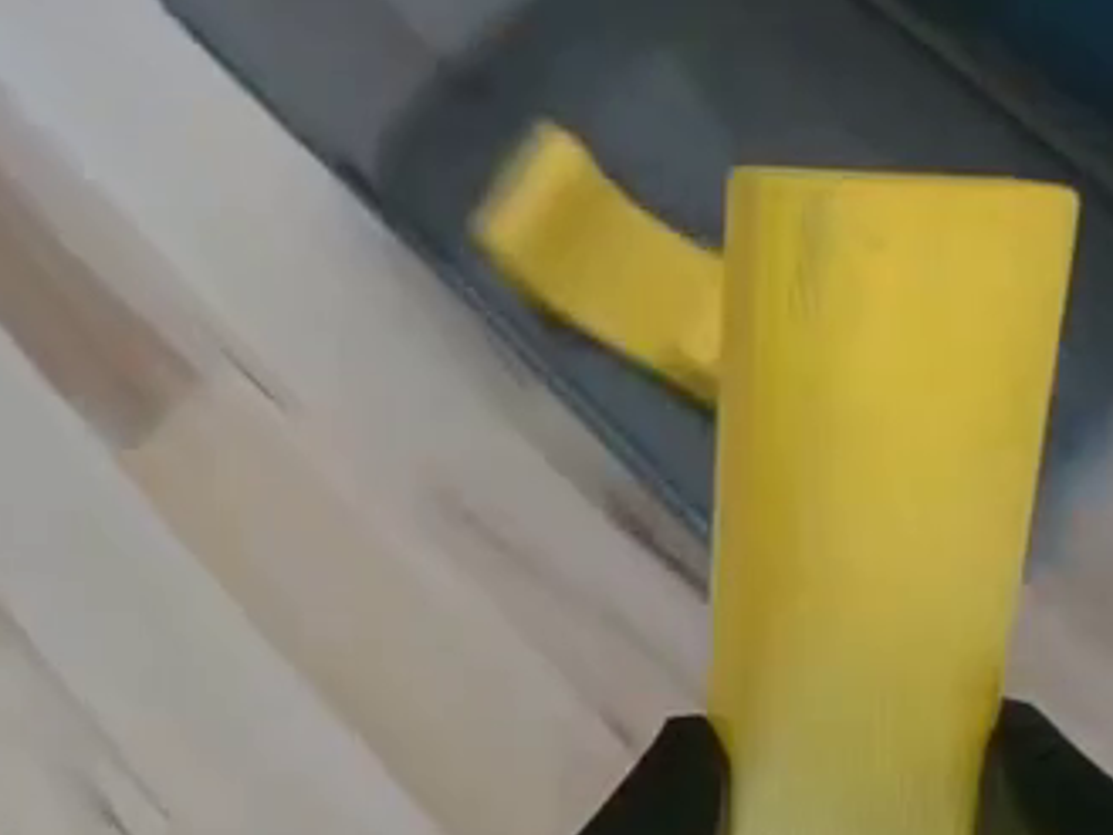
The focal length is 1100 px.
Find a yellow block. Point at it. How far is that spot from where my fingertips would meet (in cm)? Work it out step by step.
Where the fingertips would meet: at (804, 766), depth ~ 10.9 cm
Yellow block: at (894, 272), depth ~ 8.1 cm
Forward = object depth - fingertip depth = 8.1 - 10.9 = -2.8 cm
Right of the fingertips ~ 0.4 cm
Down from the fingertips ~ -4.1 cm
Distance = sqrt(forward**2 + right**2 + down**2) = sqrt((-2.8)**2 + 0.4**2 + (-4.1)**2) = 5.0 cm
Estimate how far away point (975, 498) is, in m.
0.09
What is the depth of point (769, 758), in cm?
9.4
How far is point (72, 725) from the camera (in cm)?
25.9
